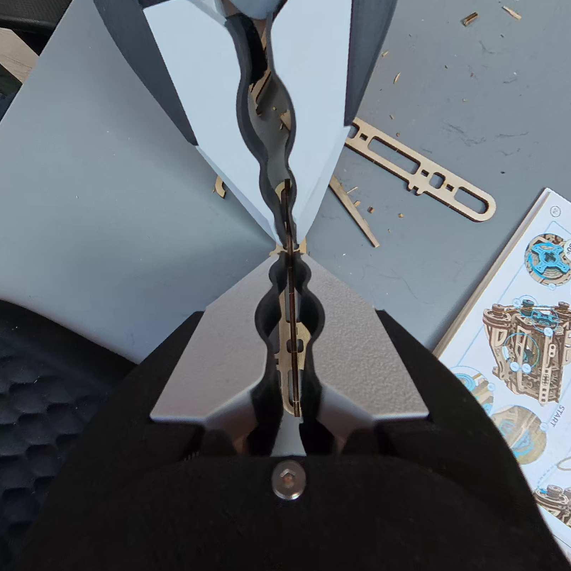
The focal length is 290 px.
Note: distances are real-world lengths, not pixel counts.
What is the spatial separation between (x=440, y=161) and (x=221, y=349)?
0.164 metres

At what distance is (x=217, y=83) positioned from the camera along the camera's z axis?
98 mm

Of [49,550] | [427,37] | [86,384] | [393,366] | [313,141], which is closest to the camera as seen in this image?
[49,550]

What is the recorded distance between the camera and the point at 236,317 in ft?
0.308

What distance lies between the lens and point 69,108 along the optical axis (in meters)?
0.175

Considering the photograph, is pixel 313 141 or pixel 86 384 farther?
pixel 86 384

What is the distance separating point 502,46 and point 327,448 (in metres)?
0.257

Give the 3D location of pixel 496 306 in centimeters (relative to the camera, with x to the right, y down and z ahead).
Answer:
(11.5, 1.1, 15.2)

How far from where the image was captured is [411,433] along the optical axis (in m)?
0.061

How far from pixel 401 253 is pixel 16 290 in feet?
0.729

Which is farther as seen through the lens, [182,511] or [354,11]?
[354,11]

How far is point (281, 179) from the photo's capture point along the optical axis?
0.167 metres

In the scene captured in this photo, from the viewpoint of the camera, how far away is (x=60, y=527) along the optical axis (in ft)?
0.163

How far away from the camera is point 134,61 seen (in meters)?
0.096

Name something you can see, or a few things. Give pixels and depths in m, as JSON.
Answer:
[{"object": "black honeycomb cushion", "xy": [8, 401], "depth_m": 0.147}, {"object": "open instruction booklet", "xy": [542, 401], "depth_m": 0.145}, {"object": "strip", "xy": [290, 353], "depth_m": 0.159}]

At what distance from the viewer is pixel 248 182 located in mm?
122

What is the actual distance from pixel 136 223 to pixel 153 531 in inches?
6.24

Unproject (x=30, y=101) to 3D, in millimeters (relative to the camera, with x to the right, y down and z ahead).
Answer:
(-154, -111, 176)
